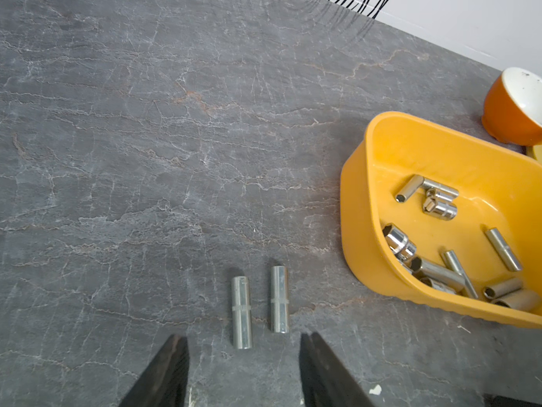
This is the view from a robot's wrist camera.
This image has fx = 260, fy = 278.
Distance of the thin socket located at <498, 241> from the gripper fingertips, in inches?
About 13.8 inches
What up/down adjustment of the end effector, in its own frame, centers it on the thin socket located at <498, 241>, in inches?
3.4 inches down
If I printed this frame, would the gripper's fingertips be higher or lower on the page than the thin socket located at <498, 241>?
Lower
